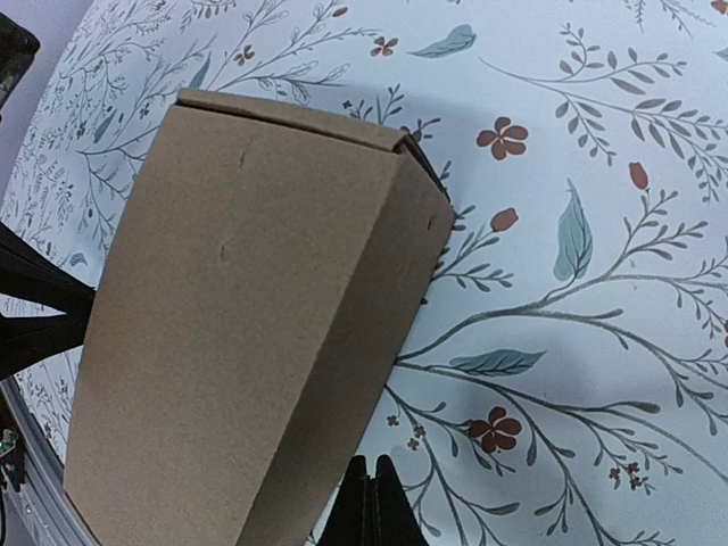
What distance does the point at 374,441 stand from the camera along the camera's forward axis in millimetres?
124

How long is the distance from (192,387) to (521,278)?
0.329 ft

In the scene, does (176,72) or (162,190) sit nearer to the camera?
(162,190)

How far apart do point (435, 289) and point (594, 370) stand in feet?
0.19

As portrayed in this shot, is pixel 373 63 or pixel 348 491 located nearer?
pixel 348 491

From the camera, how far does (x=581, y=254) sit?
0.11 meters

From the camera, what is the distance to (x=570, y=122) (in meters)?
0.11

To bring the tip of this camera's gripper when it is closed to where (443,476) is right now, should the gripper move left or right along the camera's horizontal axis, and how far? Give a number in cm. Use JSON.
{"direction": "right", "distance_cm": 2.4}

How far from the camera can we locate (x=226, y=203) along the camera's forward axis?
0.10m

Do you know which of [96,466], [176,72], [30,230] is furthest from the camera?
[30,230]

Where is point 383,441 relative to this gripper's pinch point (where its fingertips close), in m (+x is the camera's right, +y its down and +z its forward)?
(0.005, 0.005, 0.029)

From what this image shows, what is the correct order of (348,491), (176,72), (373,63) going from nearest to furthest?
1. (348,491)
2. (373,63)
3. (176,72)

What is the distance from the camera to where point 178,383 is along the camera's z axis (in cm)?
9.4

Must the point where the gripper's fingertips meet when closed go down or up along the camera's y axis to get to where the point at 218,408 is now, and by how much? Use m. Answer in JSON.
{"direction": "up", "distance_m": 0.018}

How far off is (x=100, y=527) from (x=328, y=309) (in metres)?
0.13

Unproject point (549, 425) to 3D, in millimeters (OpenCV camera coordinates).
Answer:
(56, 47, 103)

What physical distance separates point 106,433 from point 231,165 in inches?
3.90

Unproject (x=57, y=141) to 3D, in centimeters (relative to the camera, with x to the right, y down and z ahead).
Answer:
(-30.2, -12.6, 28.2)

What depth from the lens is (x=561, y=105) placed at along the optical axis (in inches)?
4.53

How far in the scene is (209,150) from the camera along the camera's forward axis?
0.10 m

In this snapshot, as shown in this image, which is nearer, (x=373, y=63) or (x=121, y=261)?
(x=121, y=261)

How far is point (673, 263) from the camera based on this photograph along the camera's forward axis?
9.4 cm

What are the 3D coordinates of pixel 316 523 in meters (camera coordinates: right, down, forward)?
(-0.009, 0.048, 0.062)

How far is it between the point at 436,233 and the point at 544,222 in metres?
0.04

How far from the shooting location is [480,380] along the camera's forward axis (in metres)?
0.11

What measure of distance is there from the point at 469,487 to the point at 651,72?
0.522ft

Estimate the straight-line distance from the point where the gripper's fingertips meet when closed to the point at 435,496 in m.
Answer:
0.04
